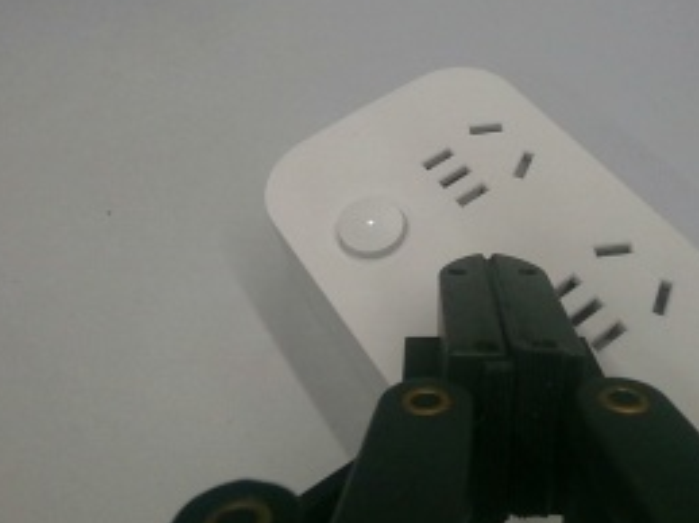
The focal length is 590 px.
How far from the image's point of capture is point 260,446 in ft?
0.46

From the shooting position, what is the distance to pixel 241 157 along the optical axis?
187 millimetres

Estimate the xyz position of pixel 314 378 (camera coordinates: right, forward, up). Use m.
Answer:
(-0.008, 0.147, -0.029)

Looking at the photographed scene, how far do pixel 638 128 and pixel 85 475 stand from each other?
0.18m

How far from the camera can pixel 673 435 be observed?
59mm

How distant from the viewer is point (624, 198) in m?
0.12

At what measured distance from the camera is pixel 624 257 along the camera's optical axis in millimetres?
116

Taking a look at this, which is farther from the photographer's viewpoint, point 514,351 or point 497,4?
point 497,4

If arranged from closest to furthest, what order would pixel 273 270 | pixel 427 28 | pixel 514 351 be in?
pixel 514 351 → pixel 273 270 → pixel 427 28

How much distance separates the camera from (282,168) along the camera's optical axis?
0.471 feet

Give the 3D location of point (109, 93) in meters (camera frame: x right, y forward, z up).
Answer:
(-0.080, 0.210, 0.057)

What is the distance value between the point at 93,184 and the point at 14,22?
0.306 feet

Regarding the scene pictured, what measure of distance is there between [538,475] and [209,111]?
6.43 inches

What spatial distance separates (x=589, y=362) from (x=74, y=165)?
171mm

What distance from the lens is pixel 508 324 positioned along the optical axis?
77mm

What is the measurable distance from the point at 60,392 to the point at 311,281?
0.243 feet

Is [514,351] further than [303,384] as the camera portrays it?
No

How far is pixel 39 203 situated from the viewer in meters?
0.19

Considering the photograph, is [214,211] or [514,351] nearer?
[514,351]

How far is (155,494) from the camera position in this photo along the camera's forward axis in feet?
0.45

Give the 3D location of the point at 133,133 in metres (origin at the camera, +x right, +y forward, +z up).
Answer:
(-0.068, 0.199, 0.041)

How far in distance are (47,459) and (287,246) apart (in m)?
0.08

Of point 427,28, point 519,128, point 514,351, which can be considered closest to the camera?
point 514,351
